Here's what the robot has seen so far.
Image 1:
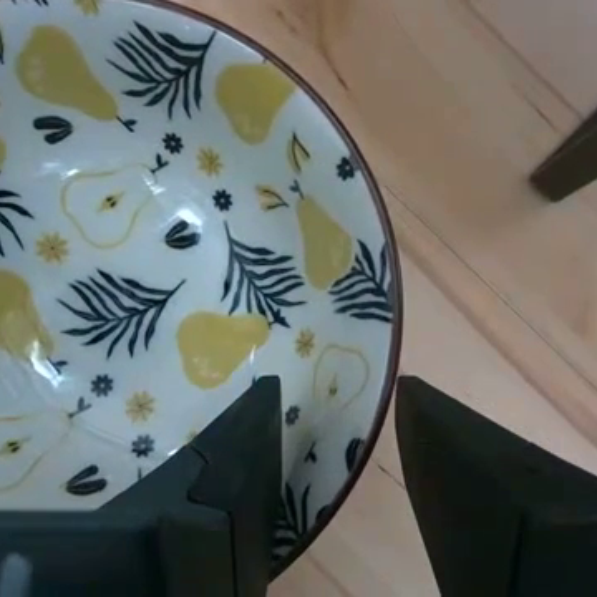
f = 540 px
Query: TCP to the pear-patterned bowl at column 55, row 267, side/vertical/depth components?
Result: Left by 6.8 cm, then up by 1.7 cm, then forward by 3.1 cm
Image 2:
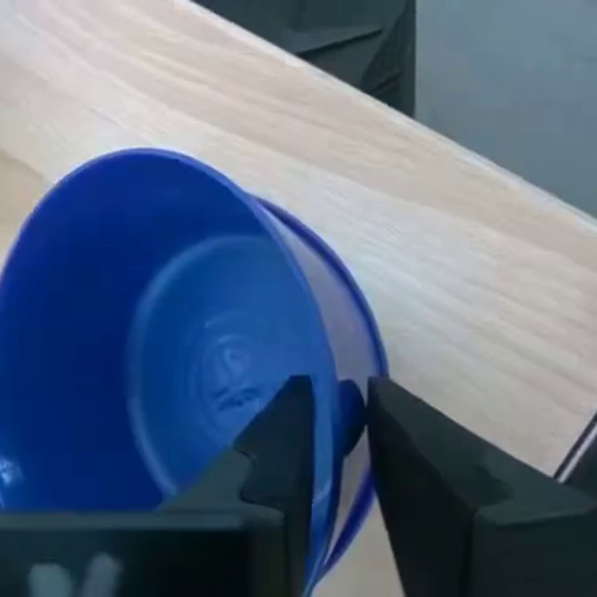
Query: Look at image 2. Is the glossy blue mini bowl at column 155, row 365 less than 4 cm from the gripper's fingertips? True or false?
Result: False
